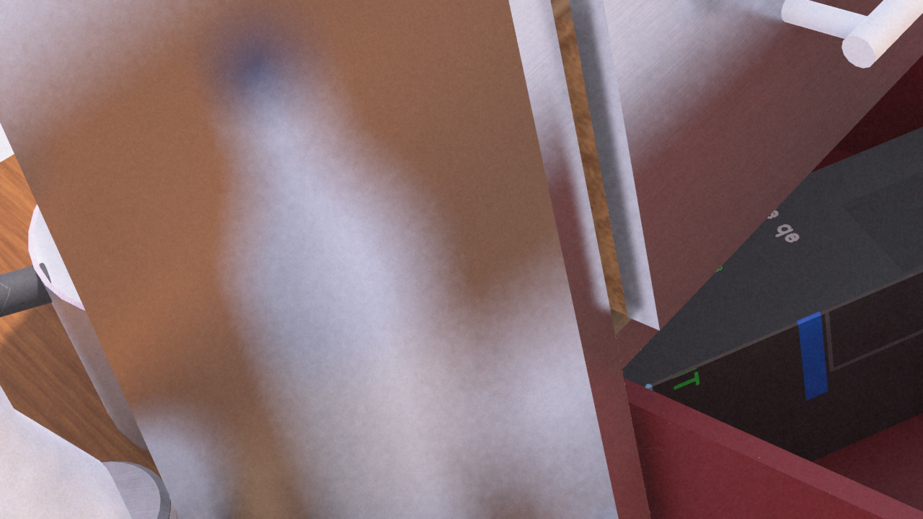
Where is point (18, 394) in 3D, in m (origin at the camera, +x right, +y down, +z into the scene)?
(-0.262, 0.080, 1.071)

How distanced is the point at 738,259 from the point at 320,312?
0.158 metres

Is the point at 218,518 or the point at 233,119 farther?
the point at 218,518

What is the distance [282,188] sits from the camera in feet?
1.977

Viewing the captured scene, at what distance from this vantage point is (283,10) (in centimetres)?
53.3

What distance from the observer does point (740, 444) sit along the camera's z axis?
0.565 metres

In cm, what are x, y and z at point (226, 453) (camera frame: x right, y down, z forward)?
(-10.2, 8.4, 79.0)

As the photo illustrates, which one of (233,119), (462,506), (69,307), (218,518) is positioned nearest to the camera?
(233,119)

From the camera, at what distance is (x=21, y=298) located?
0.962 m

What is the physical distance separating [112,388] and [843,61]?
0.528 meters

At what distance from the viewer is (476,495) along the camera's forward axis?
65.0cm

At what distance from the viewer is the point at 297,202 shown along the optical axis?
23.69 inches

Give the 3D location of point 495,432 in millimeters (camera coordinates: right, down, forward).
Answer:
(12, 58, 609)

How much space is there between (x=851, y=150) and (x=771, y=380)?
201 mm

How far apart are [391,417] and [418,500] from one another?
0.152ft

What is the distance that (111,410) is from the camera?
101.5cm

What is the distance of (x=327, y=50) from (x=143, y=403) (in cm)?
33.4

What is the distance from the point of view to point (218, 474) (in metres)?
0.814

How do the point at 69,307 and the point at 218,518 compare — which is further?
the point at 69,307

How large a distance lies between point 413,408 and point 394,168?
4.84 inches

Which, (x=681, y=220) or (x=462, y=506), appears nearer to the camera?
(x=681, y=220)

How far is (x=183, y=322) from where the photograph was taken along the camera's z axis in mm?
731

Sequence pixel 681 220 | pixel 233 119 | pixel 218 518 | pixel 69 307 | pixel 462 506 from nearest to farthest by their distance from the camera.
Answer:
1. pixel 681 220
2. pixel 233 119
3. pixel 462 506
4. pixel 218 518
5. pixel 69 307
